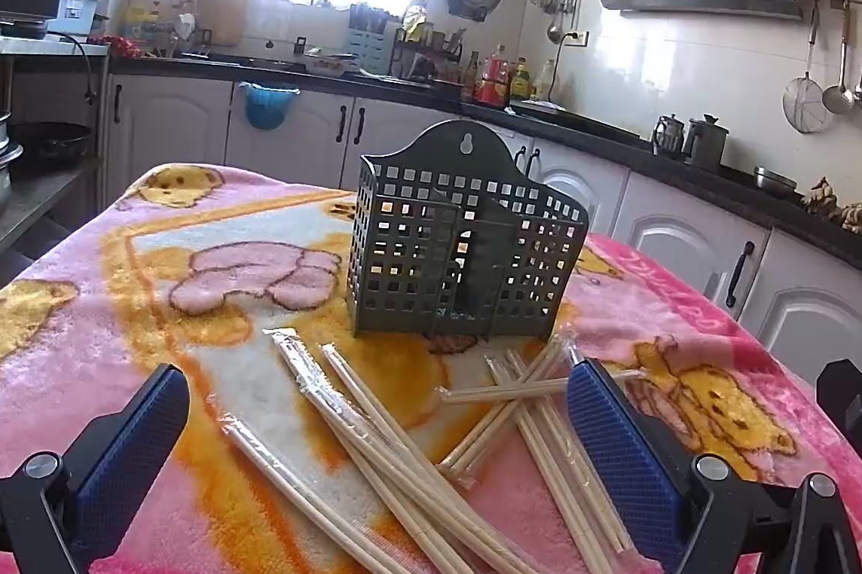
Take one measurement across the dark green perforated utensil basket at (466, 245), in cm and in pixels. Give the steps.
Physical size ≈ 17.4 cm
Opposite edges: (465, 334), (471, 122)
Apparent size = √((471 − 465)² + (334 − 122)²) = 212 px
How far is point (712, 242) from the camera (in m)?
0.721
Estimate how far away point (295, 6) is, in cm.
185.4
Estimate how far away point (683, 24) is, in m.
1.239
